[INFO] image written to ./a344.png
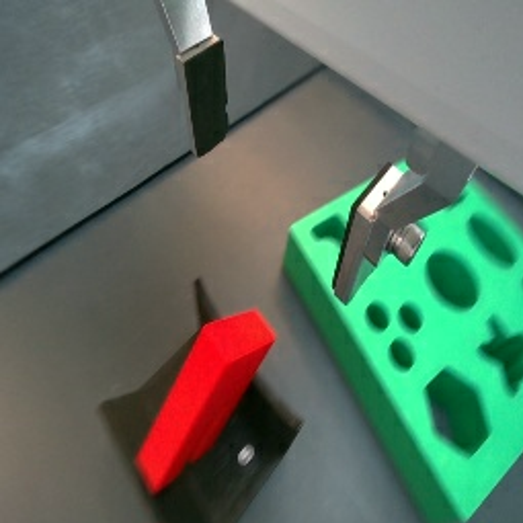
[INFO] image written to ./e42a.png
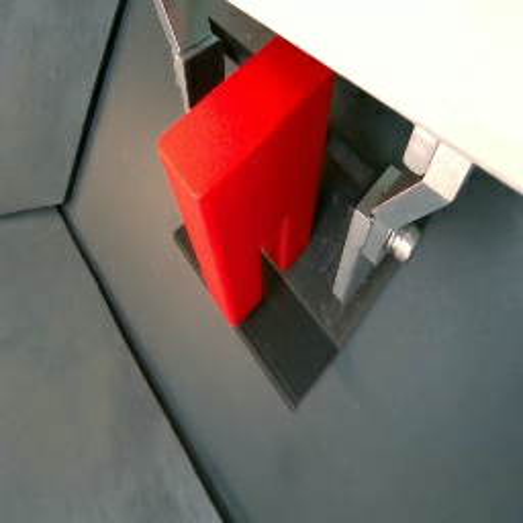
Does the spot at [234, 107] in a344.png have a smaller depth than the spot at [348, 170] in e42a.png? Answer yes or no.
No
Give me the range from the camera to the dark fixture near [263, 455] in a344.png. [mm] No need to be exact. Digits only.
273
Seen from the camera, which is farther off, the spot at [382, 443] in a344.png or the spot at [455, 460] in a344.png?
spot at [382, 443] in a344.png
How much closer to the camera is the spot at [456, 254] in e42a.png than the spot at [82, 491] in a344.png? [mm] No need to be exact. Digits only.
89
